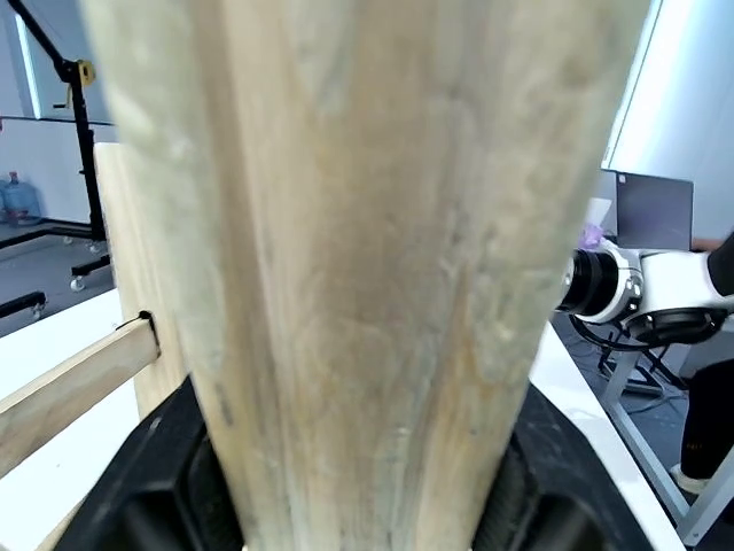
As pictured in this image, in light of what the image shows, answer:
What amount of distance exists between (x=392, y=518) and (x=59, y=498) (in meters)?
0.308

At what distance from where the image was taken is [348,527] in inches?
2.52

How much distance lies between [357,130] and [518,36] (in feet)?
0.062

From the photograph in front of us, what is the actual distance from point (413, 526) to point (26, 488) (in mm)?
332

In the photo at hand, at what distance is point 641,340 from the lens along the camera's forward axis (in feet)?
1.087

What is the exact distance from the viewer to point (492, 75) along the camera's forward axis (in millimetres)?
37

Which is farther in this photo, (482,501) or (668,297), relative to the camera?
(668,297)

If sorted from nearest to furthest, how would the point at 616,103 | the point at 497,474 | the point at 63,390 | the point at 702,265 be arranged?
the point at 616,103 < the point at 497,474 < the point at 63,390 < the point at 702,265

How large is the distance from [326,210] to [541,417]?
5.2cm

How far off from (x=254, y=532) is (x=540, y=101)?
0.080m

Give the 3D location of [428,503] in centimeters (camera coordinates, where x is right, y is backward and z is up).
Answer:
(1.1, -6.2, -3.6)

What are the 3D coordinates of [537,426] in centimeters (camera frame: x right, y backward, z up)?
(3.0, -6.1, -2.2)

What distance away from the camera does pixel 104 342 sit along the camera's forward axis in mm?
179

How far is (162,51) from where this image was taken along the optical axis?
0.120ft

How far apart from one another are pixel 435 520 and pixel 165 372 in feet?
0.590

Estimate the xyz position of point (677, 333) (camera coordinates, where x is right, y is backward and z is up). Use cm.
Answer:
(27.7, -31.1, -2.9)

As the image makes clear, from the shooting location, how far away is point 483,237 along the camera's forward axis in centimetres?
4.4

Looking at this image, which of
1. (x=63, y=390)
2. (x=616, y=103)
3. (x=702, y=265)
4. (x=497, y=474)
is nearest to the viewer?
(x=616, y=103)

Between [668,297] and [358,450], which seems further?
[668,297]

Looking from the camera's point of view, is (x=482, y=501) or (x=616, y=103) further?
(x=482, y=501)

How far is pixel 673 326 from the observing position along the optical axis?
1.016 feet

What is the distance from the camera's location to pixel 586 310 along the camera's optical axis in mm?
335

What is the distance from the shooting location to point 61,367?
16.2 centimetres
